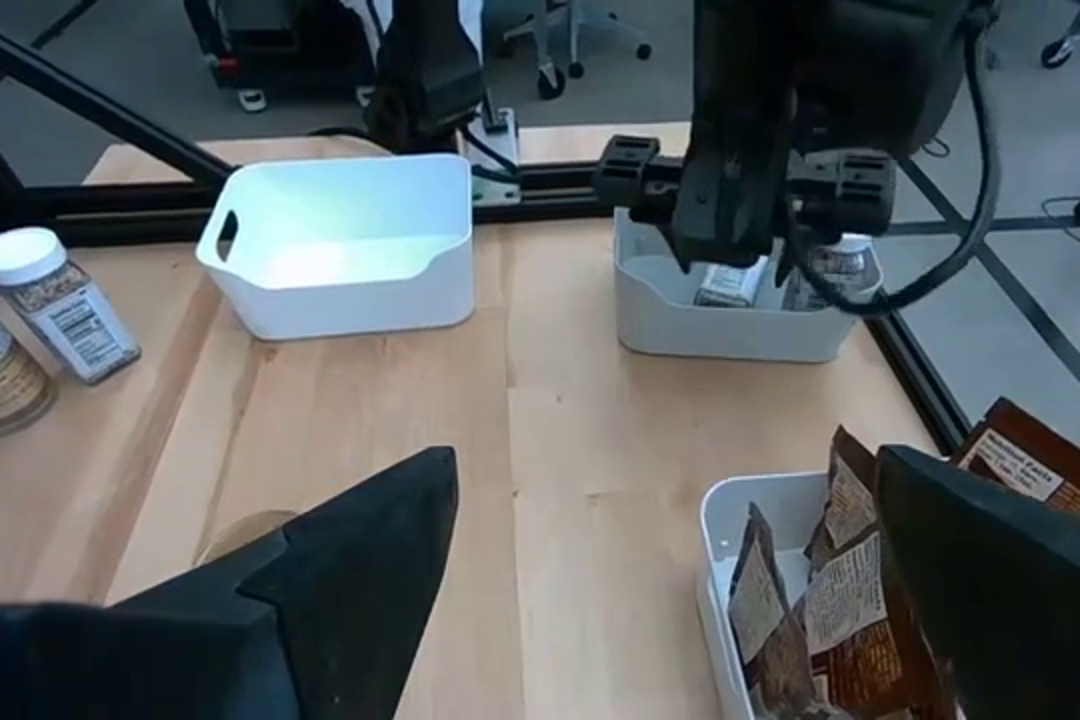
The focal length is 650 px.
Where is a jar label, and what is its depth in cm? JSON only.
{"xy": [77, 323], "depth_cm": 44.1}
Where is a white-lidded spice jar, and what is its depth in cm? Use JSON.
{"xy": [51, 291], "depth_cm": 41.9}
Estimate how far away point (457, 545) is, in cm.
39.6
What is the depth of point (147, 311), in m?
0.531
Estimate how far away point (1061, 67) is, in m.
3.063
